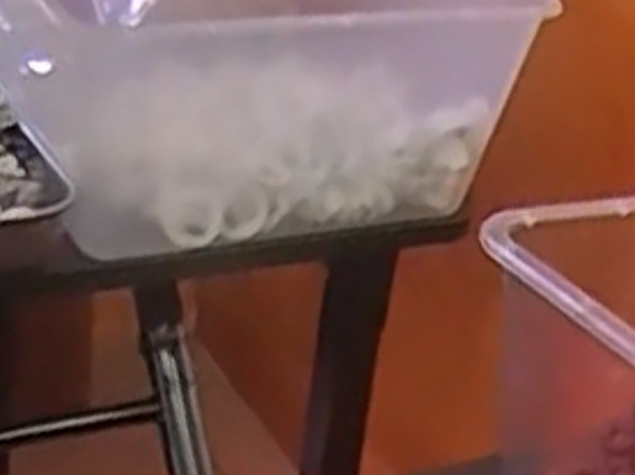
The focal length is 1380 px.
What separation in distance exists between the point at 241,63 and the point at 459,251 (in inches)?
7.04

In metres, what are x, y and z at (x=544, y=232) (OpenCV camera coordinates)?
(0.084, -0.002, 0.512)

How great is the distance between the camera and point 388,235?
0.829m

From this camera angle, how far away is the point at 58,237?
697mm

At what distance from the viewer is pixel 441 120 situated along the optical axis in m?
0.803

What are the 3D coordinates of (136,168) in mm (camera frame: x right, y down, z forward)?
(-101, -39, 771)

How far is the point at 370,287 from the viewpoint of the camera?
0.850m

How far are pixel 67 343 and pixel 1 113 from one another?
35.5 cm

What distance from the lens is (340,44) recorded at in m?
0.831

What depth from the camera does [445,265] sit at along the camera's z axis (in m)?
0.869

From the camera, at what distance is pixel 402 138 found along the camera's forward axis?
801 millimetres

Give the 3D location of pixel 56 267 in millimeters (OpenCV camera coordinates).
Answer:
(-132, 15, 698)

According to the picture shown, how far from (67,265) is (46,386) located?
16.76 inches

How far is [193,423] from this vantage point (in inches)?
36.69

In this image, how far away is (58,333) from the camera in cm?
107.6

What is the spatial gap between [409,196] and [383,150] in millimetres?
35
